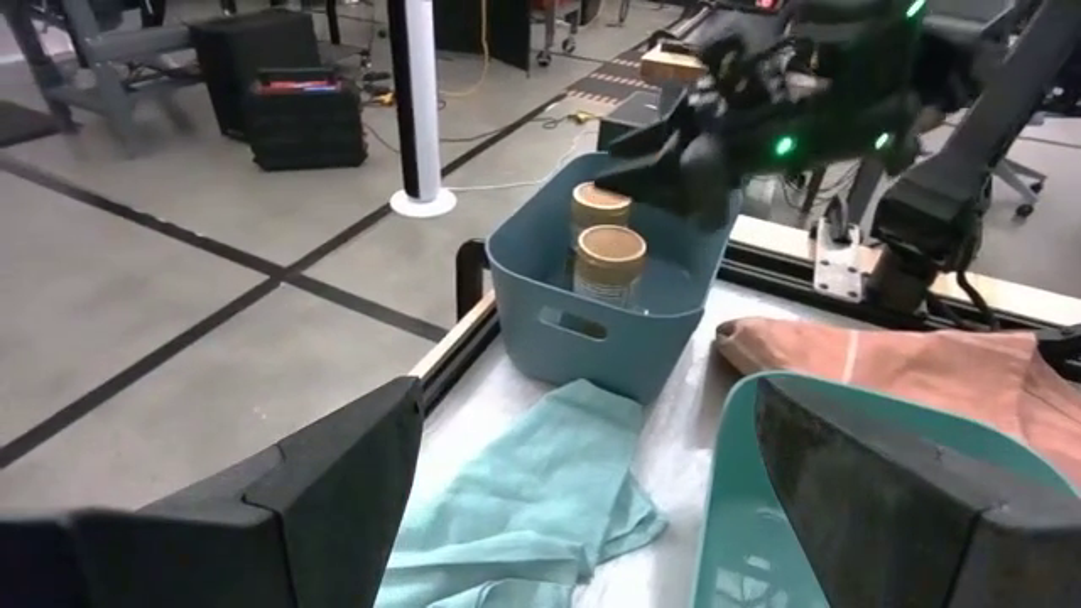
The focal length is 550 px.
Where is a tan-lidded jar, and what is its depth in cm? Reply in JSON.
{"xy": [610, 264], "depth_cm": 47.5}
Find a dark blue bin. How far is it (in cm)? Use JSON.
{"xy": [625, 355], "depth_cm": 44.1}
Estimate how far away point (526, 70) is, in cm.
439.5
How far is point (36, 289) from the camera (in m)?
1.890
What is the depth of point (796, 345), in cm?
52.0
